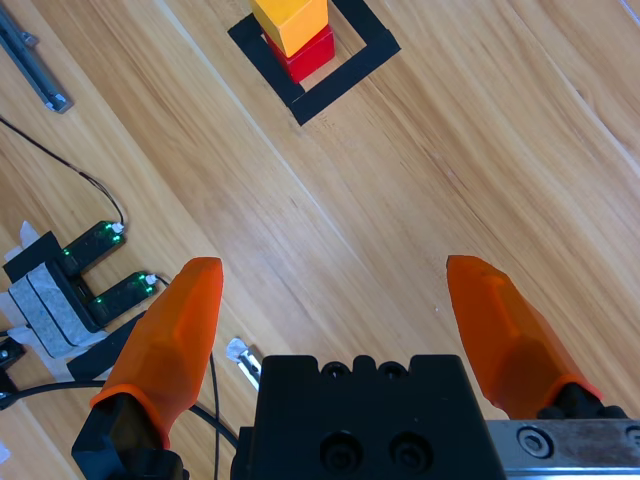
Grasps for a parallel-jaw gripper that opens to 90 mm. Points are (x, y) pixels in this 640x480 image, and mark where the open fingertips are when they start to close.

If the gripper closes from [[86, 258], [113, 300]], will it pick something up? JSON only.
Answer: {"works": false, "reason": "too_narrow"}

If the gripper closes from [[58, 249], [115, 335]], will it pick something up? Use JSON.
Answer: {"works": true}

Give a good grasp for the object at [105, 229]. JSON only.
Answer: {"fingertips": [[63, 242], [120, 329]]}

